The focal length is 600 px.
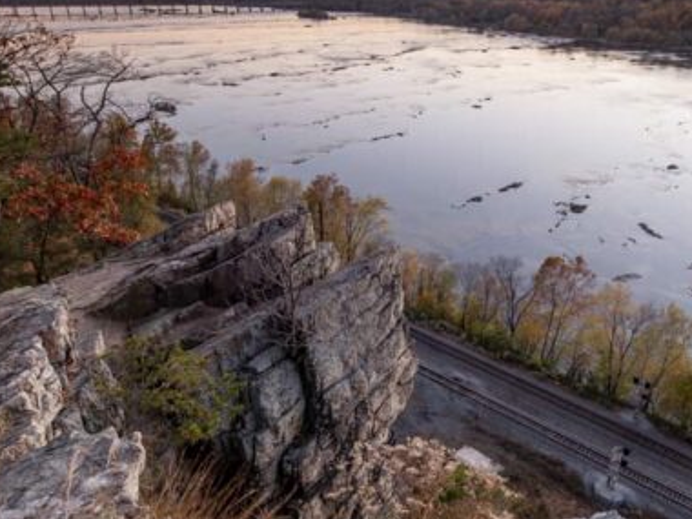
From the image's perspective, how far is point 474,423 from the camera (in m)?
28.9

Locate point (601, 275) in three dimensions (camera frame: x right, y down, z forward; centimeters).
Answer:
(1643, 99, 3923)

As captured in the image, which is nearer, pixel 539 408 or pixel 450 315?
pixel 539 408

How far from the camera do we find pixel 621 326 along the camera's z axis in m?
33.2

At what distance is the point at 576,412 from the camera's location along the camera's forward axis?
2986cm

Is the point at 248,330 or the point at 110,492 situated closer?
the point at 110,492

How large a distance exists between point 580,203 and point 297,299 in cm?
3954

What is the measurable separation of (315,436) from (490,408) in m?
18.1

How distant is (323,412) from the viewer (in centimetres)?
1384

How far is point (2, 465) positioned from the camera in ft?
17.7

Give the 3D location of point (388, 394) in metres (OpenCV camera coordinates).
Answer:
(1.12, 3.57, 16.19)

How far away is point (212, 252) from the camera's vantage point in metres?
15.9

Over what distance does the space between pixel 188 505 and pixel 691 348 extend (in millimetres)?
33342

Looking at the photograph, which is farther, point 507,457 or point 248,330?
point 507,457

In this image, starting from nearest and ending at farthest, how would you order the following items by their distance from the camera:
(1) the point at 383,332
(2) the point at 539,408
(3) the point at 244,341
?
1. (3) the point at 244,341
2. (1) the point at 383,332
3. (2) the point at 539,408

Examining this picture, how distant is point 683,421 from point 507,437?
8974 mm

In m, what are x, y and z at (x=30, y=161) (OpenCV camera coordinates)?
(-10.48, -3.26, 19.22)

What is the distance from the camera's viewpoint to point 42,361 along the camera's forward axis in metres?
8.02

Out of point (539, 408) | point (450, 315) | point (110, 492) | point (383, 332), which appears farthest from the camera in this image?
point (450, 315)

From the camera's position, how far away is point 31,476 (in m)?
5.11

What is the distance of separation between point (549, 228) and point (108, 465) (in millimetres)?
43335

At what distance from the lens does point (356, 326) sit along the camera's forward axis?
15.1 m

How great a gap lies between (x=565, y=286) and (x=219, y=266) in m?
25.5
